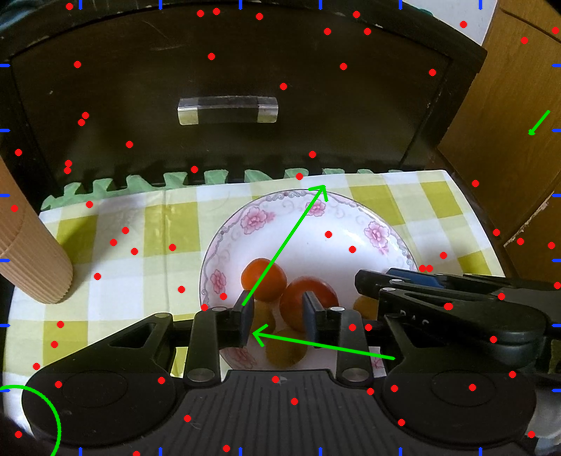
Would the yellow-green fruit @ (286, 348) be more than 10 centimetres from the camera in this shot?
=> Yes
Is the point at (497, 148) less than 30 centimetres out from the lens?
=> No
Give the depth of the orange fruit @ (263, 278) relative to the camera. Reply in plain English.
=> Its depth is about 19 centimetres.
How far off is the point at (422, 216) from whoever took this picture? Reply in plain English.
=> Somewhere near 29 centimetres.
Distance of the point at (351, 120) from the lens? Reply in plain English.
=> Roughly 26 centimetres.
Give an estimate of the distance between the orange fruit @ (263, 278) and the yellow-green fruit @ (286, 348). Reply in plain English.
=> The distance is about 5 centimetres.
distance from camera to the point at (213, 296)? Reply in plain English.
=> Around 18 centimetres.
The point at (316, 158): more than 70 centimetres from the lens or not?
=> No
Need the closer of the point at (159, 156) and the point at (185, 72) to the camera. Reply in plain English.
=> The point at (185, 72) is closer.
